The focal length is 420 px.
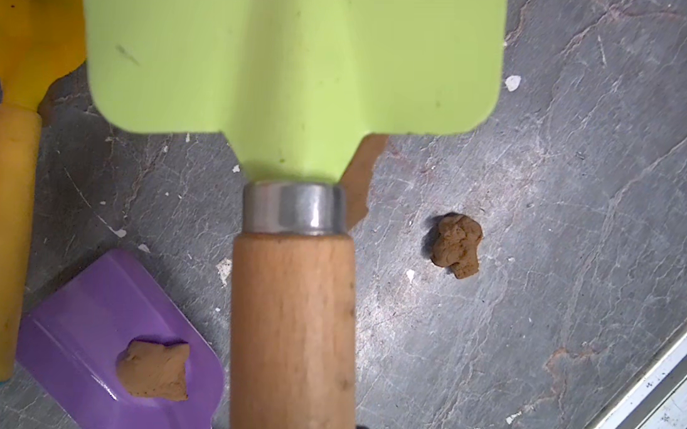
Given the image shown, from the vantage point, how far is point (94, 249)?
0.18 meters

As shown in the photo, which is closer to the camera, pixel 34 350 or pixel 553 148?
pixel 34 350

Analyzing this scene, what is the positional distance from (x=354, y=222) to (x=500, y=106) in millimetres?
85

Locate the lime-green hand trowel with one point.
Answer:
[297,23]

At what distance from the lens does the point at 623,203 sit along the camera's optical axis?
8.93 inches

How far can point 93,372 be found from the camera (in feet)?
0.58

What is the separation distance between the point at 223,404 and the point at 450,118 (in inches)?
6.91

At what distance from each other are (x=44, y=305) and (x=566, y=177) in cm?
24.8

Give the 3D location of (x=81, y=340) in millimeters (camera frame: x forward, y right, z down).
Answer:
(174, -117, 53)

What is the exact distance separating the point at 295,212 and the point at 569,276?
0.655ft

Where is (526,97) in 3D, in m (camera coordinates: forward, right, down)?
(0.212, 0.084, -0.052)

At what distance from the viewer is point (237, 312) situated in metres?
0.07

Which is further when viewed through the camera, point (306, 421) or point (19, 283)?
point (19, 283)

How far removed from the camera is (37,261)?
6.97 inches

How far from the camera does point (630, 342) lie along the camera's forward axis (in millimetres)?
236

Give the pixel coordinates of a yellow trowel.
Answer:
[4, 23]

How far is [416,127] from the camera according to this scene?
0.08m

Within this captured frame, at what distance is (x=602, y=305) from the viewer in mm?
231

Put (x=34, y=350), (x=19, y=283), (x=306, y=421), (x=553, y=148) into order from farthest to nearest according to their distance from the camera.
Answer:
1. (x=553, y=148)
2. (x=34, y=350)
3. (x=19, y=283)
4. (x=306, y=421)
